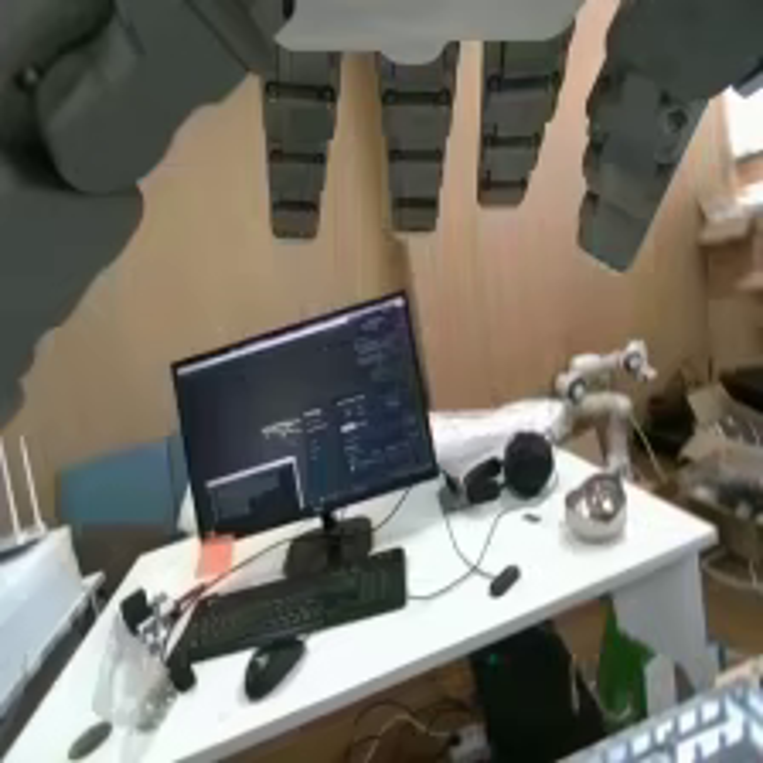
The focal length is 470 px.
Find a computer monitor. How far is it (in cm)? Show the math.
Location: (321, 417)
Edges: (190, 465), (427, 418)
Apparent span = √((427 - 190)² + (465 - 418)²) = 242 px
Actual span ≈ 53.4 cm
Distance from the camera = focal length · actual span / apparent span = 470 · 53.4 / 242 = 103.7 cm
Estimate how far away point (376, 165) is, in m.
2.742
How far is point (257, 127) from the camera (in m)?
2.619
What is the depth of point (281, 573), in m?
1.028
